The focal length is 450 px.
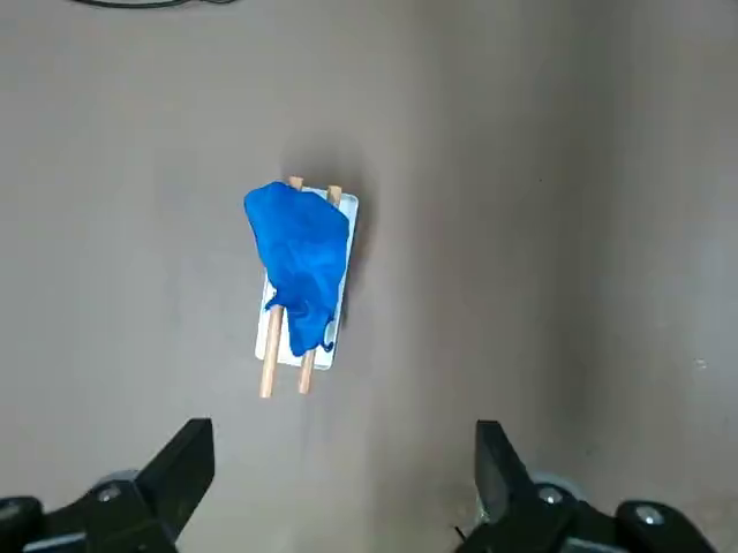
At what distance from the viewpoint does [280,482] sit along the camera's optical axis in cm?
64.3

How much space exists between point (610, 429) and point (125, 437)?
0.70 meters

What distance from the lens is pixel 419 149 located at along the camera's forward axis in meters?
0.60

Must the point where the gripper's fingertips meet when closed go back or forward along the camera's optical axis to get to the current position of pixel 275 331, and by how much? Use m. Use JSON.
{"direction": "forward", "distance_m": 0.326}

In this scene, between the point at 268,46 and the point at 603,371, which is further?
the point at 603,371

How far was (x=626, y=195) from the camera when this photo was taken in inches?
24.05

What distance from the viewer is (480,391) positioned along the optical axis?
63.6 cm

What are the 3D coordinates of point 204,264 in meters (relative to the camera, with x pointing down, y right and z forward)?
(-0.025, -0.225, 0.605)

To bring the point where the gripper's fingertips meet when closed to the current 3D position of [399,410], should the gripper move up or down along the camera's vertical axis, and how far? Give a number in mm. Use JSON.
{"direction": "down", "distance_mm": 131}

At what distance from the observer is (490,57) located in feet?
1.92

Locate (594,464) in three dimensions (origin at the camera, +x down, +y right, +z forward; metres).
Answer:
(0.268, 0.328, 0.652)

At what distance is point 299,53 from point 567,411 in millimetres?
618

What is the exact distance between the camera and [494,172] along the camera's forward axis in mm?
602

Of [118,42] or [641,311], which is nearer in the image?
[118,42]

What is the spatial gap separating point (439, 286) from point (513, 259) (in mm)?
108

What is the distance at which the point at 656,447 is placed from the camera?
2.143 ft

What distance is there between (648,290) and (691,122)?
0.23m

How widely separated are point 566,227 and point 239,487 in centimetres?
59.3

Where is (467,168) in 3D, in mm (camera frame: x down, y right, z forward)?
(-154, 130, 601)

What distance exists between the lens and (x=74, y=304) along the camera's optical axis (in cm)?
60.6

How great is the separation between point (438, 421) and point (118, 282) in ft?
1.59

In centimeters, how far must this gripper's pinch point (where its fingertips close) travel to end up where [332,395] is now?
49.0

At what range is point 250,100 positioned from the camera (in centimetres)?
58.3

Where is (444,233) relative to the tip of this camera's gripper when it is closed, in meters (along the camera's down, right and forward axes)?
(-0.118, 0.108, 0.454)
